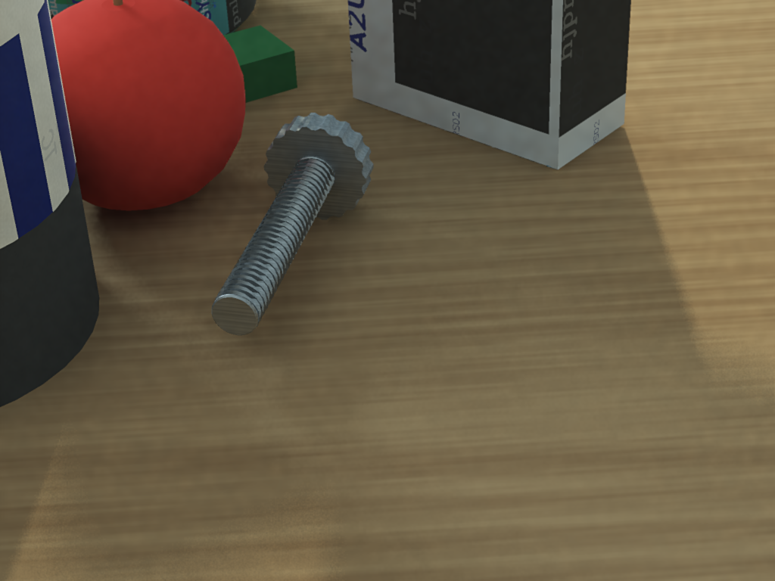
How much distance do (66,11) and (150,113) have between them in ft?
0.14

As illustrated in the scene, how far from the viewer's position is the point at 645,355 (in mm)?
355

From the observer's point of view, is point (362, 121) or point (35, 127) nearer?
point (35, 127)

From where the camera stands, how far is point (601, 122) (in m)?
0.44

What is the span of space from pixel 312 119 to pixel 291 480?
0.383 ft

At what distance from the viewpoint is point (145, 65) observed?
15.13 inches

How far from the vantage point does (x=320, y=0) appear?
54.0cm

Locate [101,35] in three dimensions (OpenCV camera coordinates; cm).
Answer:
(-7.4, -6.6, 38.7)

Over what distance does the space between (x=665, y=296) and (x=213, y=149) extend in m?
0.13

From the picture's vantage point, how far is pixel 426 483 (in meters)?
0.32

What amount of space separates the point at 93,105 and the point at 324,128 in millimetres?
60

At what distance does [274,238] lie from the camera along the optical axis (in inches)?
14.51

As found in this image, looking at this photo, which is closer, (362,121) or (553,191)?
(553,191)

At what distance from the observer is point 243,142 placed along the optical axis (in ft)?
1.48

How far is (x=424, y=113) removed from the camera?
17.90 inches

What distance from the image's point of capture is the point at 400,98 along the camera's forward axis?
0.46m

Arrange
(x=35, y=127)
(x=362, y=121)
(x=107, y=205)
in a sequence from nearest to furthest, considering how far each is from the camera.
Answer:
(x=35, y=127)
(x=107, y=205)
(x=362, y=121)

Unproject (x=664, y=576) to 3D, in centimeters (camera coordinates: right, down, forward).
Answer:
(5.5, 5.6, 29.5)

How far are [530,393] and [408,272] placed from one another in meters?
0.06

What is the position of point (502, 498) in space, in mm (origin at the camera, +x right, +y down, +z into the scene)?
(24, 44, 315)

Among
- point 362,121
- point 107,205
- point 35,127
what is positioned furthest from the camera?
point 362,121

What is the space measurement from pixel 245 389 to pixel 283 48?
0.16 metres
